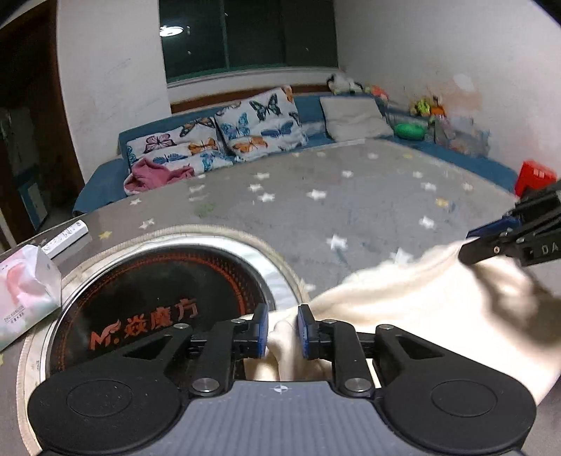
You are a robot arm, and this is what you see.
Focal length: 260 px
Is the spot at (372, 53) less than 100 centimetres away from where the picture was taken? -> No
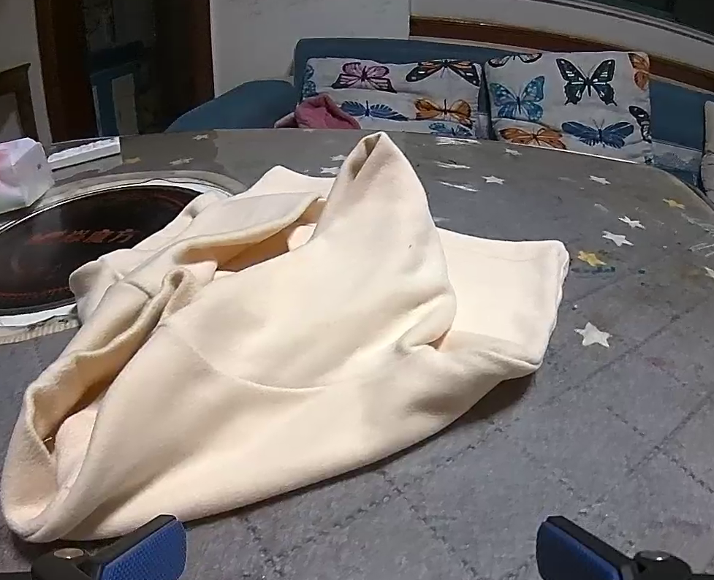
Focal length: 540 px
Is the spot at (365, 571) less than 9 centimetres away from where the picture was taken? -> No
